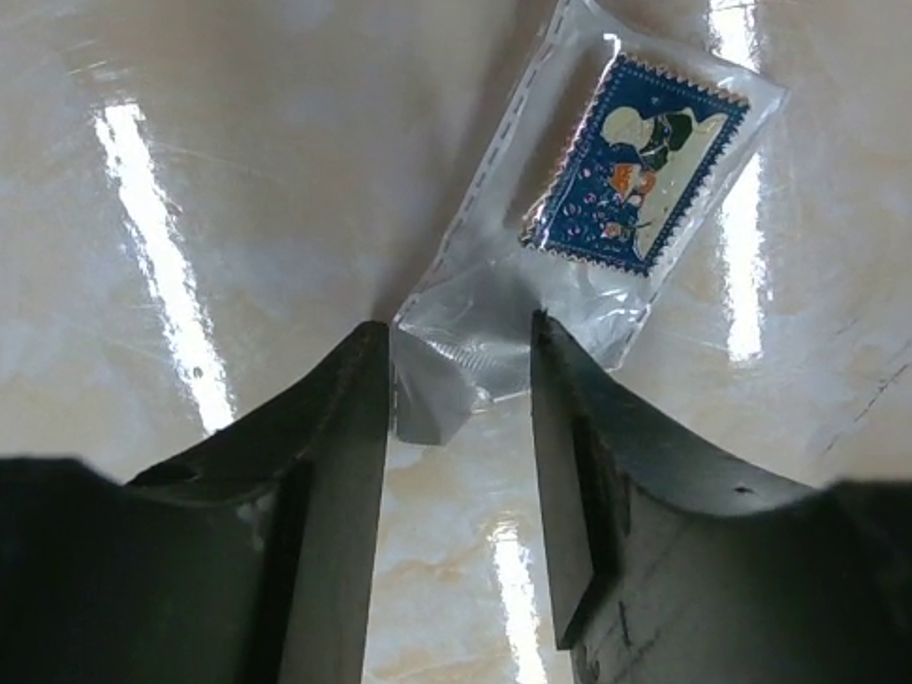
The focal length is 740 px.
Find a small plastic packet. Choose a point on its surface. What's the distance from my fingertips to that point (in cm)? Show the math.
Where the fingertips would meet: pixel (458, 336), depth ≈ 14.9 cm
Small plastic packet: pixel (625, 138), depth ≈ 13.2 cm
Ahead = object depth - fingertip depth = 13.2 - 14.9 = -1.7 cm
Right of the fingertips ≈ 3.0 cm
Down from the fingertips ≈ -3.8 cm
Total distance = √(ahead² + right² + down²) = √((-1.7)² + 3.0² + (-3.8)²) = 5.1 cm
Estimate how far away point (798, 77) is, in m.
0.134
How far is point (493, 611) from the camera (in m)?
0.177
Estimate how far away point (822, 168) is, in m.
0.140
